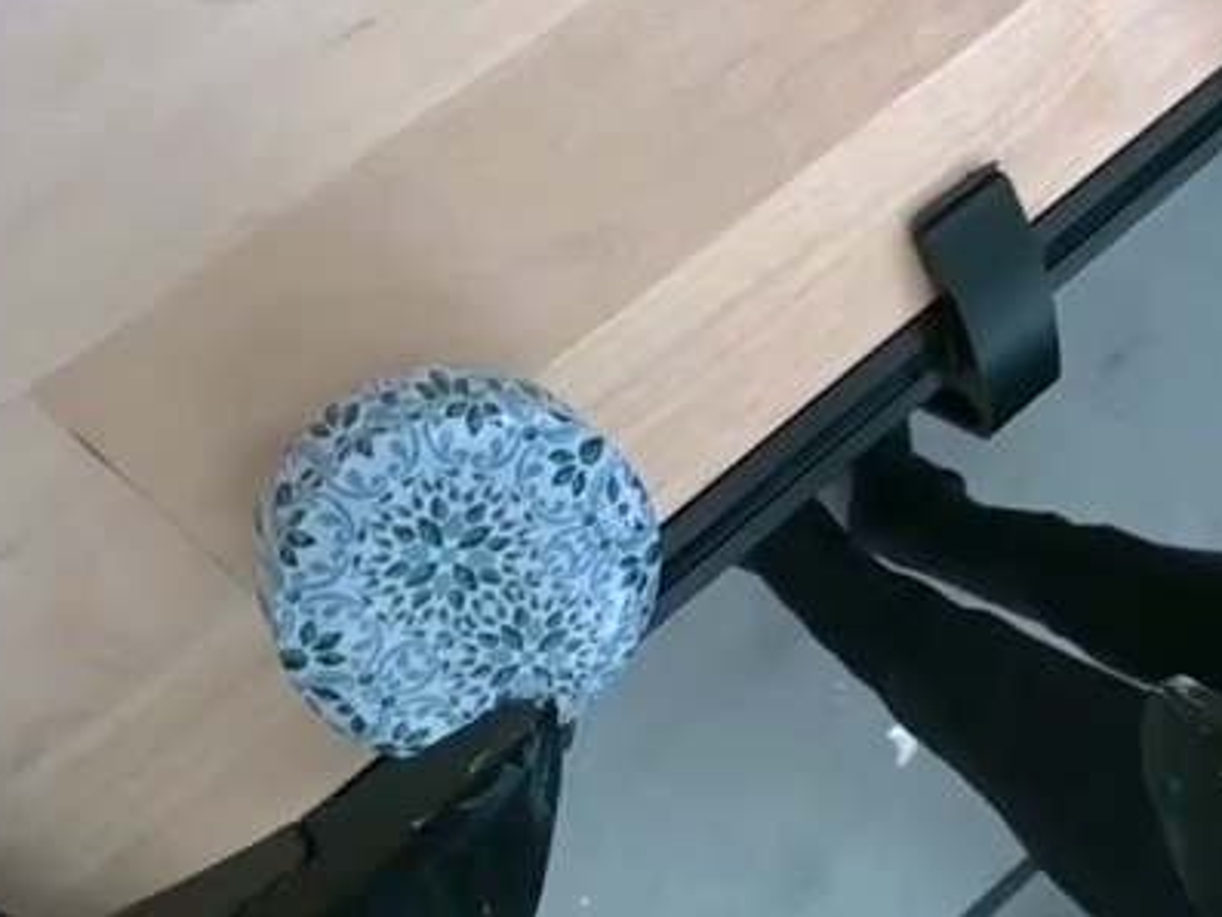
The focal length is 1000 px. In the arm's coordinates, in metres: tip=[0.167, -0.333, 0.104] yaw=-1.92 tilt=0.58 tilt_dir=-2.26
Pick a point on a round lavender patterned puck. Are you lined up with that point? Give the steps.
Round lavender patterned puck: at (460, 543)
Where the gripper would land: (605, 494)
Gap right in the image ≈ -0.023 m
Gap up in the image ≈ -0.003 m
Image right, in the arm's axes = (cos(yaw), sin(yaw)) = (cos(-1.92), sin(-1.92)) = (-0.342, -0.940)
Image up, in the arm's axes = (-sin(yaw), cos(yaw)) = (0.940, -0.342)
Move = gap right × image right + gap up × image up = -0.023 × (-0.342, -0.940) + (-0.003) × (0.940, -0.342) = (0.005, 0.023) m
New position = tip + move = (0.167, -0.333) + (0.005, 0.023) = (0.172, -0.310) m
Distance to move = √(0.005² + 0.023²) = 0.024 m
Lined up (within 0.02 m)? 0.024 ≥ 0.02, so no
